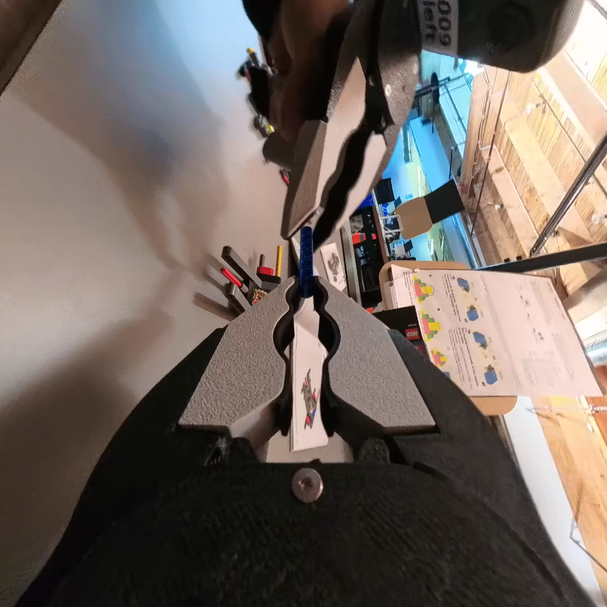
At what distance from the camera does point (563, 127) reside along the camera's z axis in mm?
3666

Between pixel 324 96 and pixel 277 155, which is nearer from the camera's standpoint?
pixel 324 96

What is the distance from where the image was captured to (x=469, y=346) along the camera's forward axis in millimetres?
541

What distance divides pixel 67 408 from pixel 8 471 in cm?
2.2

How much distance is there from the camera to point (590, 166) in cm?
283.0

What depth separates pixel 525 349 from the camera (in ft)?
1.811

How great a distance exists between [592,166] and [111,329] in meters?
4.475

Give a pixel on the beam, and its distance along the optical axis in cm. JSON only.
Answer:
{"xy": [305, 260], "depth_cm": 14.9}

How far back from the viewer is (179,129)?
0.197m

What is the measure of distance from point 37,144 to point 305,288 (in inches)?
5.10

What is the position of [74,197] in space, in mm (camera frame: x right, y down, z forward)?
(-104, -48, 120)

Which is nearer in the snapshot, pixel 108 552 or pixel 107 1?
pixel 108 552

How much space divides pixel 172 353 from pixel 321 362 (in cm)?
24.5

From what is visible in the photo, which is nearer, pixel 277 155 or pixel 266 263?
pixel 277 155

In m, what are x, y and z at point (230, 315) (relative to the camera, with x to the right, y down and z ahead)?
(-0.057, 0.010, 0.206)

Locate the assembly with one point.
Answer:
[244, 284]

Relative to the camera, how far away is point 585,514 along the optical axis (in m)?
4.526

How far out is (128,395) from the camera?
12.4 cm

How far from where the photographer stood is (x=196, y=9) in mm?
255
